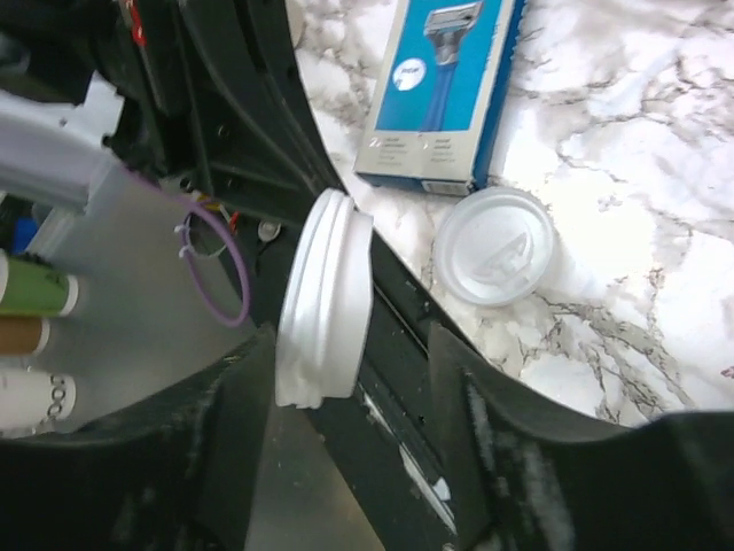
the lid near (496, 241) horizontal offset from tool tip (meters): right by 0.104
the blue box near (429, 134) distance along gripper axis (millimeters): 248
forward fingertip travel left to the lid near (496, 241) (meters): 0.163
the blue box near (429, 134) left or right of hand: right
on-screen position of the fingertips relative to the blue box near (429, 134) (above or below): below
